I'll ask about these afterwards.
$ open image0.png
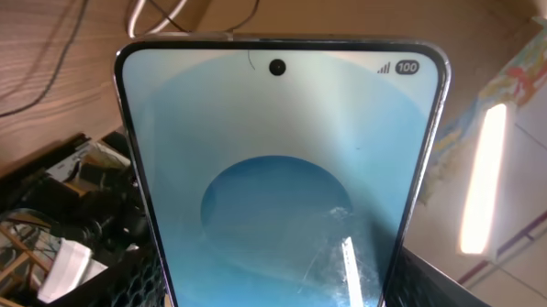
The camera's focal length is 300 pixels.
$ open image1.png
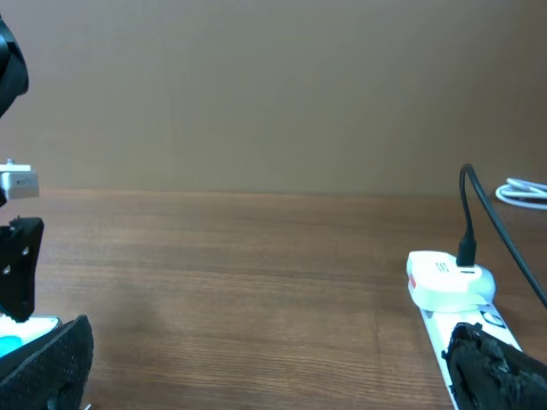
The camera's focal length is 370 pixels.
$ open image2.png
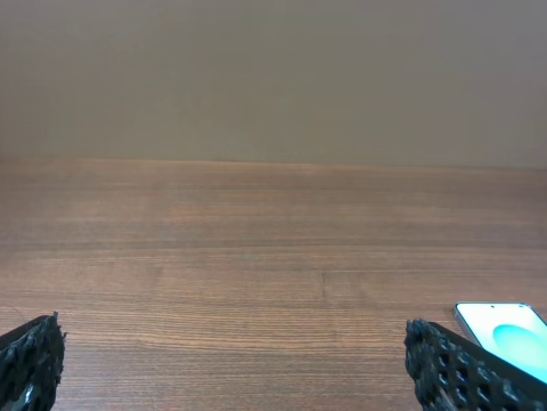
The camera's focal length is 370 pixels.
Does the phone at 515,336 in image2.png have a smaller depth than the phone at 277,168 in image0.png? nope
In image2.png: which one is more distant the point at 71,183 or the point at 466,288 the point at 71,183
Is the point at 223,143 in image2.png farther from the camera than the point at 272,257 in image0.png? yep
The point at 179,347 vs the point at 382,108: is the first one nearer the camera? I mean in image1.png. yep
